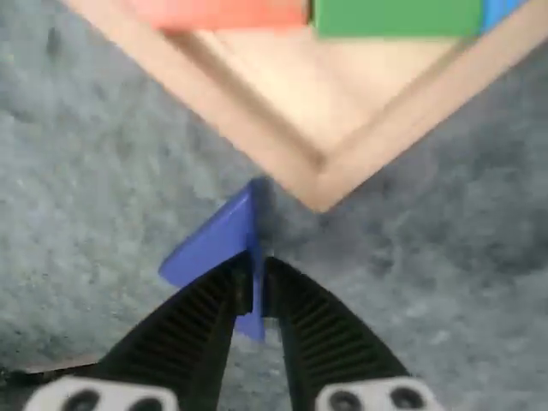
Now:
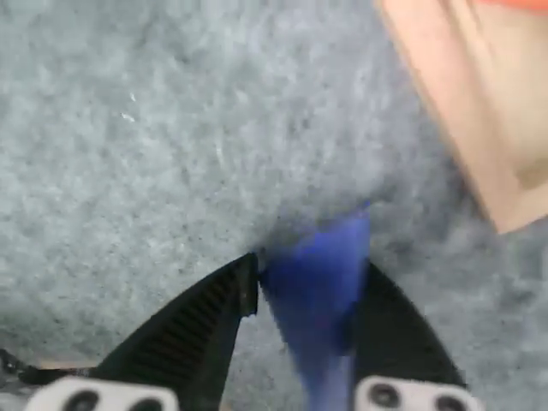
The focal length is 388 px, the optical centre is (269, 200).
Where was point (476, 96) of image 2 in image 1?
[236, 106]
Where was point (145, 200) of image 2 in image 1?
[41, 229]
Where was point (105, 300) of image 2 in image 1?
[46, 313]
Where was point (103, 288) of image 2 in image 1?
[41, 303]
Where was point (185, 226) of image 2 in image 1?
[79, 245]
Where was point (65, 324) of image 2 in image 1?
[26, 335]
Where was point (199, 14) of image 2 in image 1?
[20, 81]
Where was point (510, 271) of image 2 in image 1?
[362, 243]
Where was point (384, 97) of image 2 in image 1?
[185, 116]
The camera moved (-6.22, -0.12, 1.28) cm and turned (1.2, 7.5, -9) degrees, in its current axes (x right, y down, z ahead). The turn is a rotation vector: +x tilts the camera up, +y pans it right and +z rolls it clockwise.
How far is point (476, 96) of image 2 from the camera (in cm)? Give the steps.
Match in image 1: (236, 106)
Lens distortion: small
Without the rotation = (236, 106) rotated by (-1.2, -7.5, 9) degrees = (199, 105)
Parallax in x = 199 - 476 = -277 px
Pixels from centre = 199 - 269 = -70 px
Depth = (focal length * move right - pixels from centre * move ahead) / parallax = (388 * (-6.22) - (-70) * 1.28) / (-277) = (-2413.36 - (-89.6)) / (-277) = -2323.76 / (-277) = 8.4 cm
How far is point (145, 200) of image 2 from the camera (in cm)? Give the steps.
Match in image 1: (41, 229)
Lens distortion: small
Without the rotation = (41, 229) rotated by (-1.2, -7.5, 9) degrees = (-36, 197)
Parallax in x = -36 - 145 = -181 px
Pixels from centre = -36 - 269 = -305 px
Depth = (focal length * move right - pixels from centre * move ahead) / parallax = (388 * (-6.22) - (-305) * 1.28) / (-181) = (-2413.36 - (-390.4)) / (-181) = -2022.96 / (-181) = 11.2 cm
